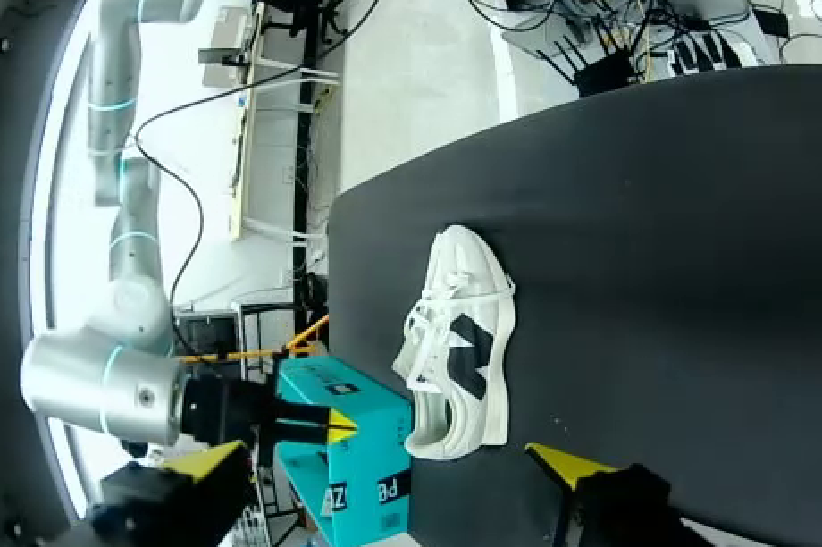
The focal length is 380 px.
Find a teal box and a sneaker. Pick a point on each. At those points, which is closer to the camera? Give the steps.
Teal box: at (354, 479), depth ≈ 59.3 cm
Sneaker: at (461, 322), depth ≈ 42.1 cm
Compare the depths: 42.1 < 59.3
Answer: sneaker
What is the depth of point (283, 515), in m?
3.509
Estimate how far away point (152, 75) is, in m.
2.460
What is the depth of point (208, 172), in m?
2.873
